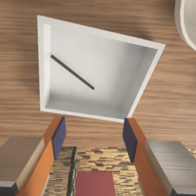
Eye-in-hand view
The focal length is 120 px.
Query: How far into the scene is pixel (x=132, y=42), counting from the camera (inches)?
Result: It's roughly 5 in from the lens.
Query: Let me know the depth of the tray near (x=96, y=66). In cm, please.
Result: Depth: 18 cm.
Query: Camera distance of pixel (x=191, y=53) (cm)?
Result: That's 18 cm.
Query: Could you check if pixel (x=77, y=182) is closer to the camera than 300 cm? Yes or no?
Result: yes
